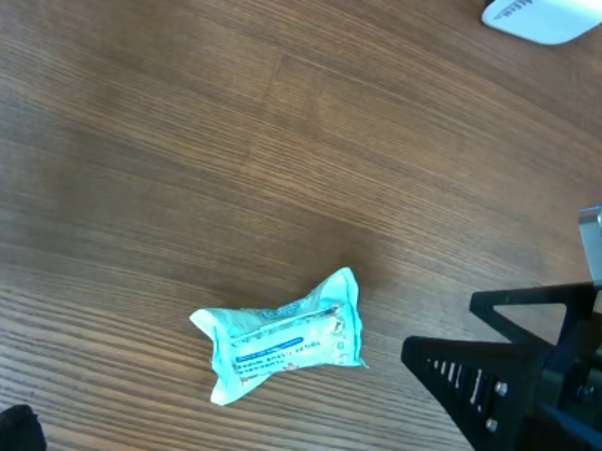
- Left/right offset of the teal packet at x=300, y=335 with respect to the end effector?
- 0.011 m to the right
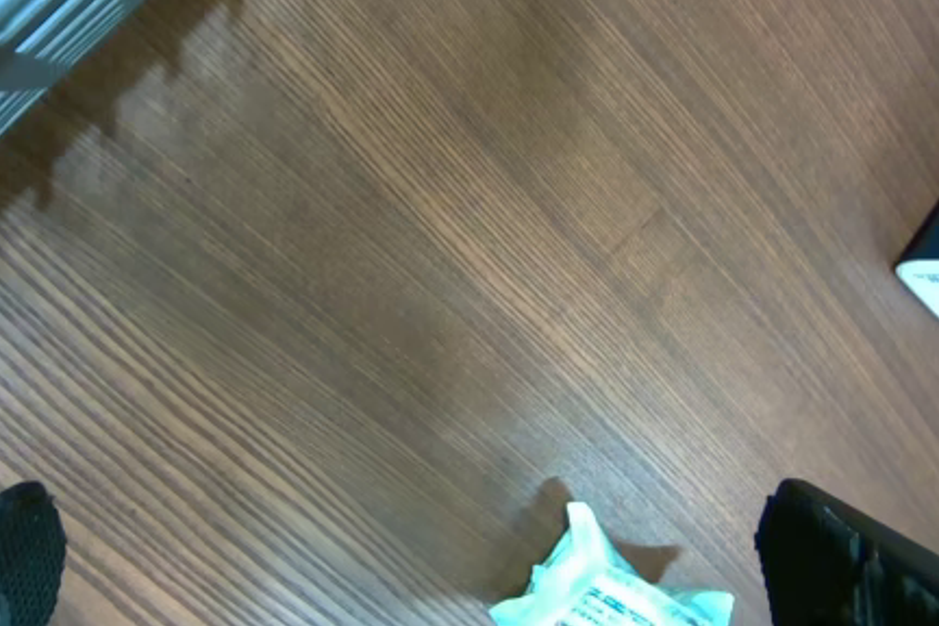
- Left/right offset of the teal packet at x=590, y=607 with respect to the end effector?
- 0.087 m to the right
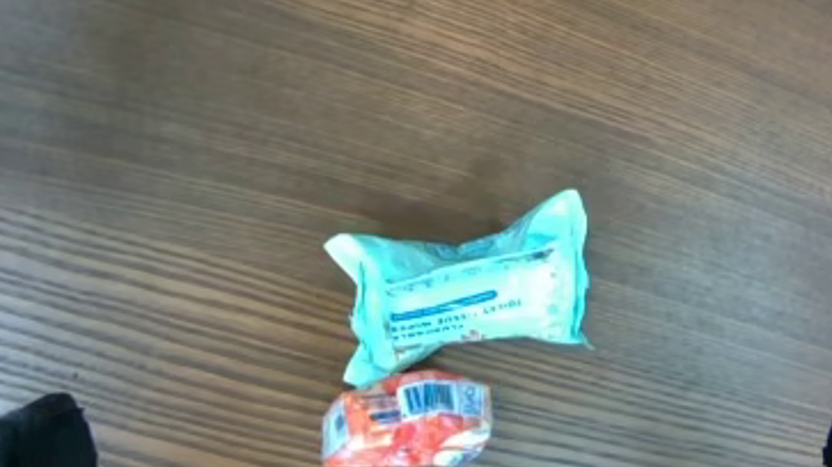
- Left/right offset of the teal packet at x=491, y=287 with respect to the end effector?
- 0.011 m to the right
